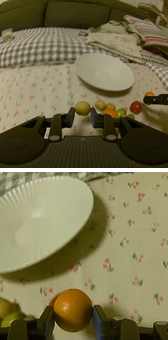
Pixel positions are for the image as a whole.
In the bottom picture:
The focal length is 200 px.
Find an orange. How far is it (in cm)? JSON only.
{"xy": [73, 309], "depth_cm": 13.1}
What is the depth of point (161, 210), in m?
0.251
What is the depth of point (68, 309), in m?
0.131
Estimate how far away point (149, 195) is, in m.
0.275
